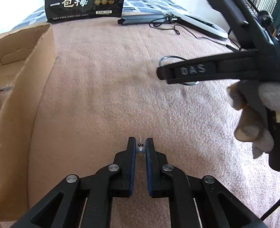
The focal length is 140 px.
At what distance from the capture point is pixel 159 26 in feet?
1.06

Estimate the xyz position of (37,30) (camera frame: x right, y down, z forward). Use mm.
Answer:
(-169, -134, 140)

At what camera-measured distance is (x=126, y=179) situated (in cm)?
7.1

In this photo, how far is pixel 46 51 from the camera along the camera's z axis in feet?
0.45

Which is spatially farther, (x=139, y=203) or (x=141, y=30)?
(x=141, y=30)

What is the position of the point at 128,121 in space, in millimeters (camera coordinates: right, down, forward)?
(-12, 8, 148)

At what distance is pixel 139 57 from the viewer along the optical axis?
21.7 centimetres

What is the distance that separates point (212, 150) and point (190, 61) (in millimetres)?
107

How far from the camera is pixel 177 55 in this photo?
0.24 meters

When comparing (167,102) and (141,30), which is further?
(141,30)

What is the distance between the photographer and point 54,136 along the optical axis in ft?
0.40

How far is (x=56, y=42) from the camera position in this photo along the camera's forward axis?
0.22 metres

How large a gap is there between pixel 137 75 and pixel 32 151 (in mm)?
170

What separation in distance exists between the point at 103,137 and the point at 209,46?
36.7cm

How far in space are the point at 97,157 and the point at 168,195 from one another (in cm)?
7.8

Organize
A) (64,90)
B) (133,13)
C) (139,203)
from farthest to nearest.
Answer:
1. (133,13)
2. (64,90)
3. (139,203)

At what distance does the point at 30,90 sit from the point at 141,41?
0.735 ft

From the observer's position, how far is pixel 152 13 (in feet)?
1.43

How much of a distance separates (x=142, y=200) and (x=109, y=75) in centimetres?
16.0

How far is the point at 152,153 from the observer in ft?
0.31

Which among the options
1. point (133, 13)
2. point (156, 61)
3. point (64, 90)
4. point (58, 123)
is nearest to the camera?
point (58, 123)

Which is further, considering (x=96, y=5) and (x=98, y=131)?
(x=96, y=5)

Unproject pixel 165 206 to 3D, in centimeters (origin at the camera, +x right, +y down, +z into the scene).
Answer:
(2.3, 8.6, 10.4)
